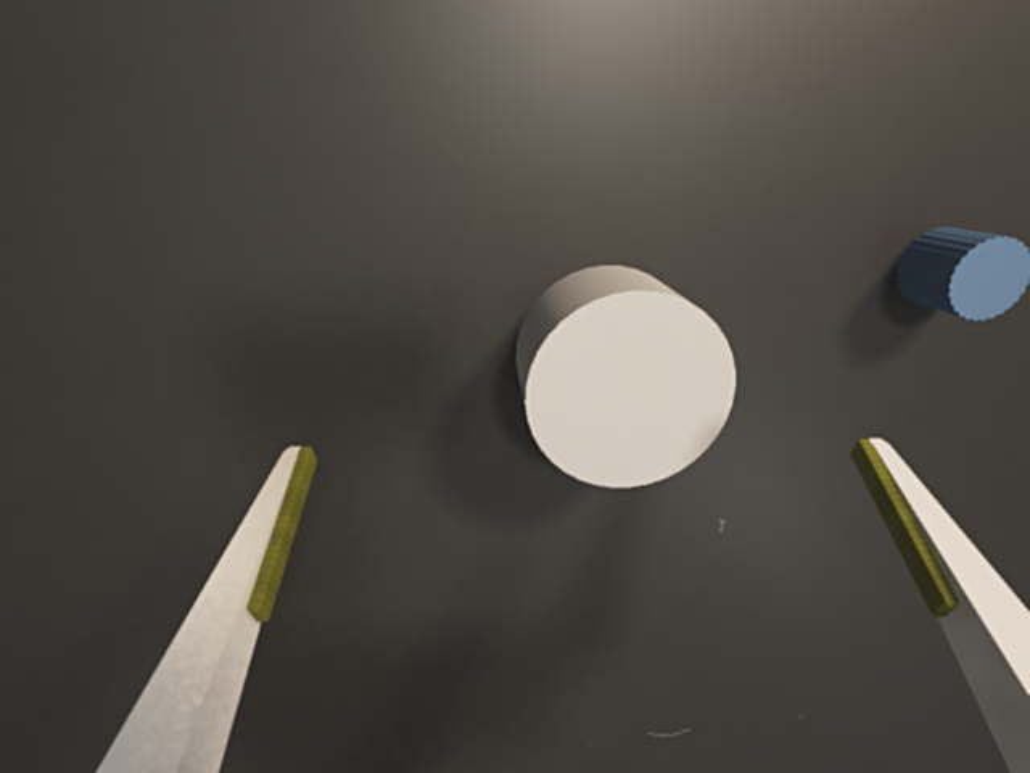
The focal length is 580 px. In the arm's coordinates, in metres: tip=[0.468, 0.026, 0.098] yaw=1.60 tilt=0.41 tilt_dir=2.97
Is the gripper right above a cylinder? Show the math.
Cylinder: pixel (622, 377)
Spot straight below the gripper: (553, 374)
Error right in the picture ≈ 0.018 m
Error up in the picture ≈ -0.002 m
Picture right, in the arm's axes = (cos(yaw), sin(yaw)) = (cos(1.60), sin(1.60)) = (-0.029, 1.000)
Picture up, in the arm's axes = (-sin(yaw), cos(yaw)) = (-1.000, -0.029)
Move = error right × picture right + error up × picture up = 0.018 × (-0.029, 1.000) + (-0.002) × (-1.000, -0.029) = (0.001, 0.018) m
New position = tip + move = (0.468, 0.026) + (0.001, 0.018) = (0.469, 0.044) m
Length of the move = √(0.001² + 0.018²) = 0.018 m
Lined up (within 0.02 m)? 0.018 < 0.02, so yes
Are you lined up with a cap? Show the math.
Cap: pixel (964, 272)
Spot straight below the gripper: (553, 374)
Error right in the picture ≈ 0.114 m
Error up in the picture ≈ 0.019 m
Picture right, in the arm's axes = (cos(yaw), sin(yaw)) = (cos(1.60), sin(1.60)) = (-0.029, 1.000)
Picture up, in the arm's axes = (-sin(yaw), cos(yaw)) = (-1.000, -0.029)
Move = error right × picture right + error up × picture up = 0.114 × (-0.029, 1.000) + 0.019 × (-1.000, -0.029) = (-0.022, 0.113) m
New position = tip + move = (0.468, 0.026) + (-0.022, 0.113) = (0.446, 0.139) m
Length of the move = √((-0.022)² + 0.113²) = 0.115 m
Lined up (within 0.02 m)? 0.115 ≥ 0.02, so no
